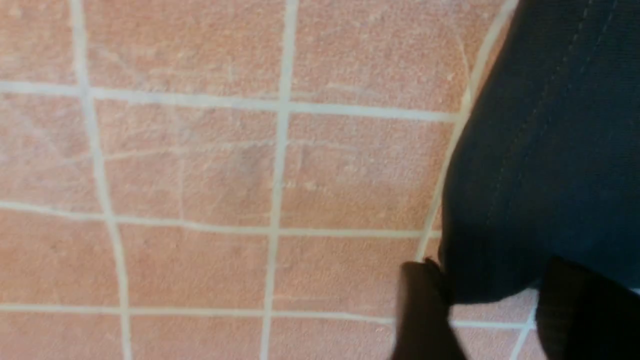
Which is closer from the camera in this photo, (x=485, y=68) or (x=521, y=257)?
(x=485, y=68)

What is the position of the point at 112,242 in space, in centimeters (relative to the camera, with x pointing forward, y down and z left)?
(14.2, 1.8, 6.5)

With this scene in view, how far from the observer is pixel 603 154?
0.124 metres

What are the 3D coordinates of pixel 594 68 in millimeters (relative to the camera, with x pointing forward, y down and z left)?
(113, -29, -68)

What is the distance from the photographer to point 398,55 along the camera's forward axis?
11.3 centimetres

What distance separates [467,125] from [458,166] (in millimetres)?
12

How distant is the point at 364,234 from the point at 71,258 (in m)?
0.094

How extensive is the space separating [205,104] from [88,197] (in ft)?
0.155

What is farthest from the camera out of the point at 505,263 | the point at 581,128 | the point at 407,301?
the point at 505,263

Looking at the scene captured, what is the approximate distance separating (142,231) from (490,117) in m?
0.107

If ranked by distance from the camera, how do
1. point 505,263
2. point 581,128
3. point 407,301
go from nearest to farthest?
1. point 407,301
2. point 581,128
3. point 505,263

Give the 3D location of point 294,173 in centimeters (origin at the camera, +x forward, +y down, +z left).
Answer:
(13.0, -0.3, 0.8)

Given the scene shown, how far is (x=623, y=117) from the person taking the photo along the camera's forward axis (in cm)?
11.9

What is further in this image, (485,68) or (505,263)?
(505,263)

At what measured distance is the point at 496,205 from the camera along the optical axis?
13.3 cm

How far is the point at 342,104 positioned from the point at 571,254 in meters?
0.086

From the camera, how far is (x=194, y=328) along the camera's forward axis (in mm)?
164

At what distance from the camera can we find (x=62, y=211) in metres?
0.135

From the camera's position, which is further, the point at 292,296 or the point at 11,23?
the point at 292,296

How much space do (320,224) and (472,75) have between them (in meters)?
0.061

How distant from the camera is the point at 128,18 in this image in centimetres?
10.6

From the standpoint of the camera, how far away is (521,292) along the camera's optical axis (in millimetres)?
158

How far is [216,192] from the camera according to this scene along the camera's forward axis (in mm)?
132
